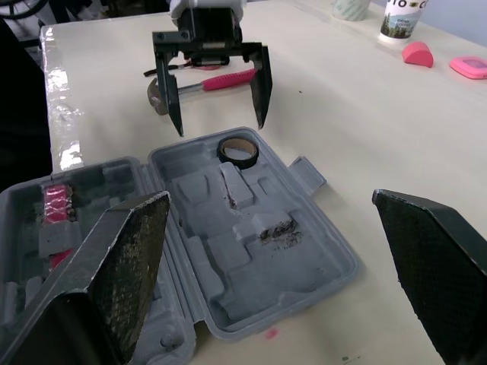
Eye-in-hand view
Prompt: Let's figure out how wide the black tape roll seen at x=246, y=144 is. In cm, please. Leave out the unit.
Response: 4.3

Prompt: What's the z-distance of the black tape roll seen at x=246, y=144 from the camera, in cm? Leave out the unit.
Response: 31.4

